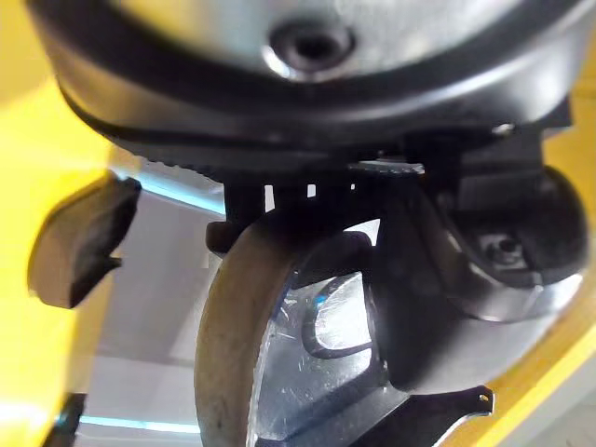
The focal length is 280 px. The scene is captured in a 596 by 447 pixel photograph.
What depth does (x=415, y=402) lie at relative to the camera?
150mm

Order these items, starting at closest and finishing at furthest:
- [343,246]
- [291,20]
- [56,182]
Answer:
1. [291,20]
2. [343,246]
3. [56,182]

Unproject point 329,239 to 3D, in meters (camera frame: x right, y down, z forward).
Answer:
(0.006, 0.000, 0.084)

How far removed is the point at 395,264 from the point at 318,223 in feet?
0.092

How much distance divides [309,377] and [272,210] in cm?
6.5

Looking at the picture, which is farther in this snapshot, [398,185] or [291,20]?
[398,185]

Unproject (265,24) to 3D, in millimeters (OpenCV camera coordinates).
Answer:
(-6, -30, 39)

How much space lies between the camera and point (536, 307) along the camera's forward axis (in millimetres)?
51

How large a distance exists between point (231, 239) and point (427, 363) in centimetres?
8.5

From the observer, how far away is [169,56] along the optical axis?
43 mm

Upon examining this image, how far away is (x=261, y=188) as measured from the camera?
0.114m

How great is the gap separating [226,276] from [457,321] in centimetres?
6.7

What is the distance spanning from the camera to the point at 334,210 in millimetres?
90

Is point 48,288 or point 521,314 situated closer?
point 521,314

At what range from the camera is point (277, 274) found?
0.079m

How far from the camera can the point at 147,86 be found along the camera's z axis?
0.044 meters

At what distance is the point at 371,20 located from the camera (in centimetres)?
3.9

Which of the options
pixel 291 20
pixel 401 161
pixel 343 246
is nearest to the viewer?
pixel 291 20

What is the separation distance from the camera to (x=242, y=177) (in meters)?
0.074

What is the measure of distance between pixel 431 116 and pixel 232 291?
7.1cm

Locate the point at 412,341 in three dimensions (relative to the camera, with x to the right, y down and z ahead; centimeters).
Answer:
(2.6, 2.6, 7.2)

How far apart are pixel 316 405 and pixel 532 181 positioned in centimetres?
10.8

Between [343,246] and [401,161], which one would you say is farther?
[343,246]
